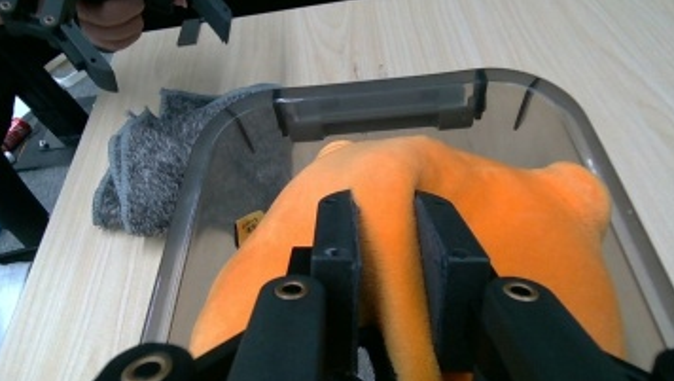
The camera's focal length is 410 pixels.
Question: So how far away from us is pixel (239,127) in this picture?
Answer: ~19.2cm

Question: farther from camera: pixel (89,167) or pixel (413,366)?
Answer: pixel (89,167)

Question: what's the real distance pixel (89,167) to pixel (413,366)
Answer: ~36.9cm

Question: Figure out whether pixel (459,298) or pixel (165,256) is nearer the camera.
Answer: pixel (459,298)

